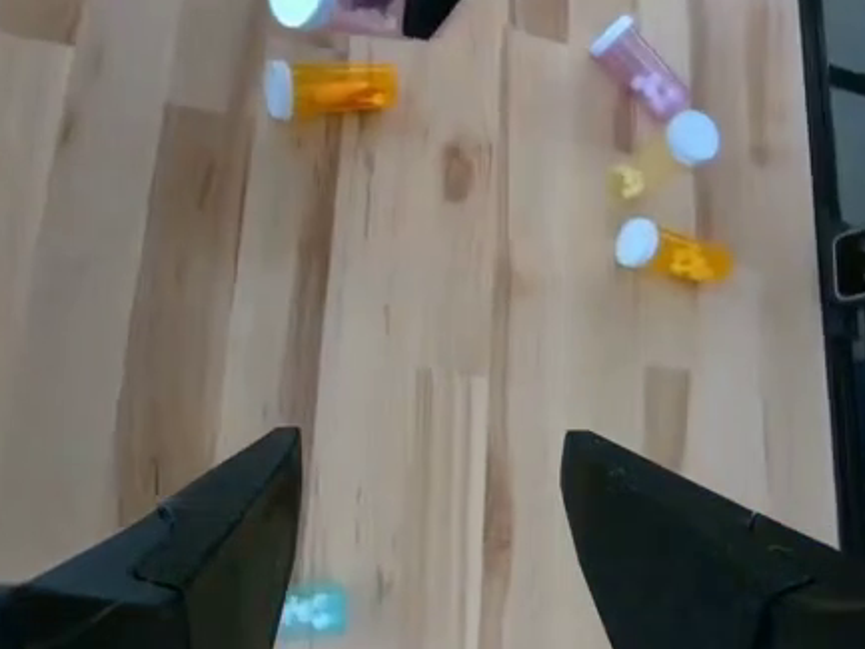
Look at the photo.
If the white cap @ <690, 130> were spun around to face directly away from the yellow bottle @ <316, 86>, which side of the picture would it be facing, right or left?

right

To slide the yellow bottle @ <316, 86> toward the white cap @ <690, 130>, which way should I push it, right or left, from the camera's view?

right

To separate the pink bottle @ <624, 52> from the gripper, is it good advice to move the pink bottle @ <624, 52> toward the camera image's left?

no

